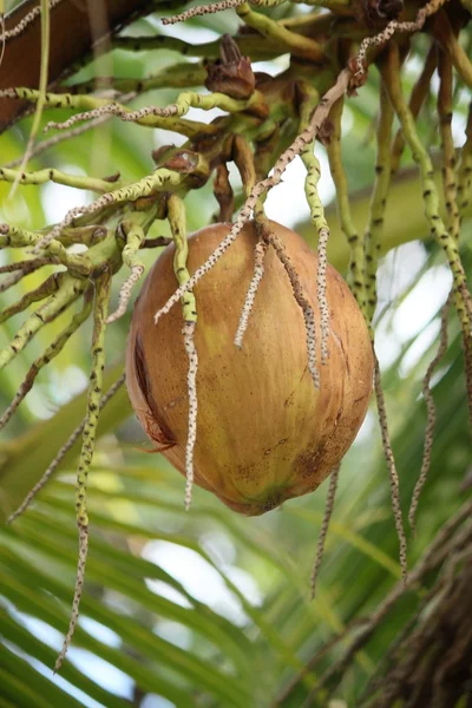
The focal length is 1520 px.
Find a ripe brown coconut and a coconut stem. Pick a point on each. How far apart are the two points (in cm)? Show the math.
Ripe brown coconut: at (254, 378), depth ≈ 114.7 cm
Coconut stem: at (86, 447), depth ≈ 110.3 cm
Difference in the image plane ≈ 13.2 cm
Depth difference = 114.7 - 110.3 = 4.4 cm
Total distance = sqrt(difference in the image plane^2 + depth difference^2) = sqrt(13.2^2 + 4.4^2) = 13.9 cm
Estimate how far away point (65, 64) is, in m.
1.362
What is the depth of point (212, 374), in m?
1.149
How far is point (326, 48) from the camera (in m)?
1.353
